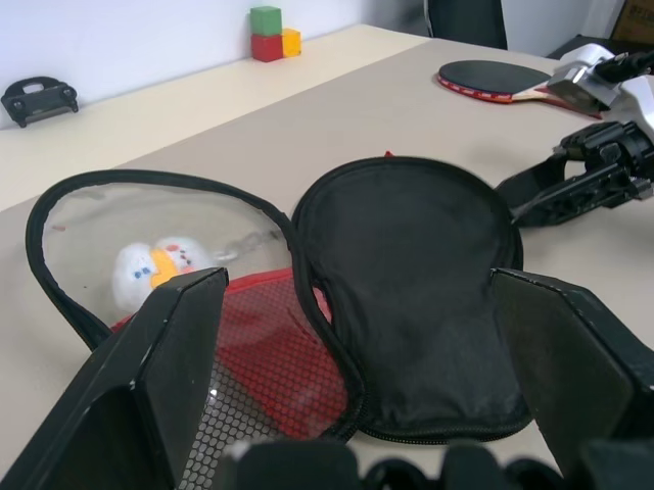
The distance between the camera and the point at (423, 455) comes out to 19.6 cm.
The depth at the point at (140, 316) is 6.9 cm.
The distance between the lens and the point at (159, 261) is 23.4 cm.
